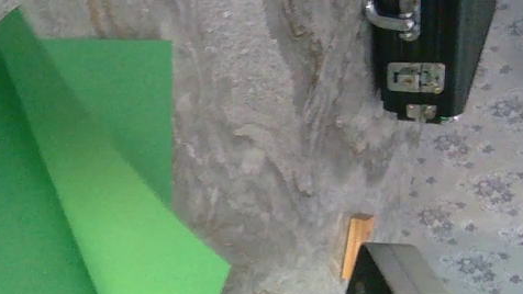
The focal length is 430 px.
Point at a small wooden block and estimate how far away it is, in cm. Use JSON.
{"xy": [363, 224], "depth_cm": 39.5}
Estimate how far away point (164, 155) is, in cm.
17.4
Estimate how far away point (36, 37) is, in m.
0.12
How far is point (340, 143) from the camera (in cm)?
34.1
